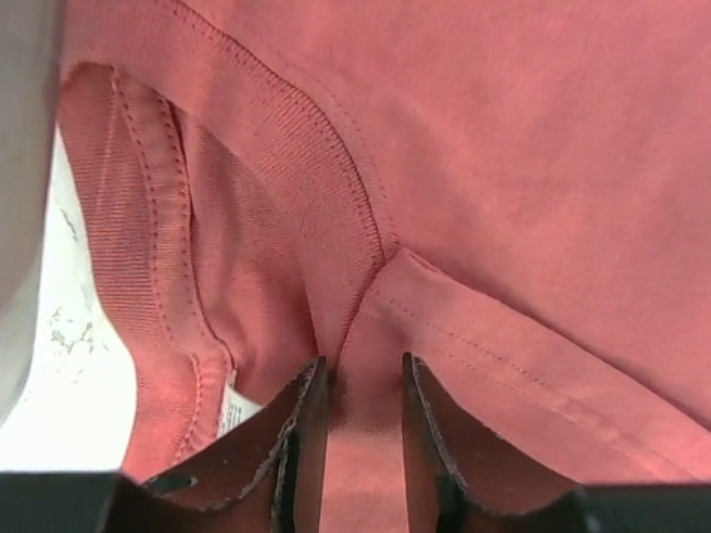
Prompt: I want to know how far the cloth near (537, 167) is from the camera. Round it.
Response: approx. 14cm

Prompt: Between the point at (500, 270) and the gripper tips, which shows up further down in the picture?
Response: the gripper tips

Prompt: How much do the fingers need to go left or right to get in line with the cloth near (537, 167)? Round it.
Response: right by 4cm

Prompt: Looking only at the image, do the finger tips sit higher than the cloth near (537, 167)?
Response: no

